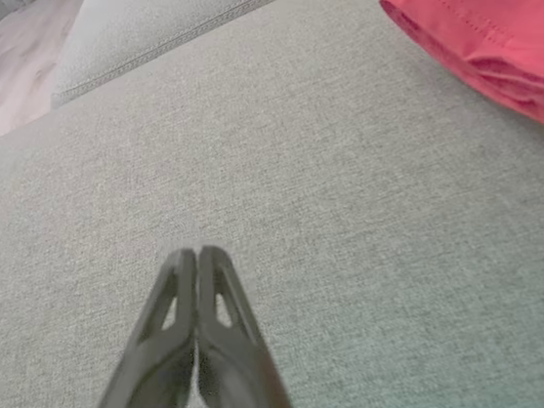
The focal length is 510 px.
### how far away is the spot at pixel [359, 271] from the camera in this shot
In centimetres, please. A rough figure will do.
18 cm

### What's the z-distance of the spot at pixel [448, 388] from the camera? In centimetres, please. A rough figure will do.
15 cm

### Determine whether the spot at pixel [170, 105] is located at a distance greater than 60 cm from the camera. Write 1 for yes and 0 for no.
0

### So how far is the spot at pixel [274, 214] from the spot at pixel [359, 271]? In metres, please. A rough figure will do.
0.05 m

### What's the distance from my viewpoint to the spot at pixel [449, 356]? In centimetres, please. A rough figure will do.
15 cm

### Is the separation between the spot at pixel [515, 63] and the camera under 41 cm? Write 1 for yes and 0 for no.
1

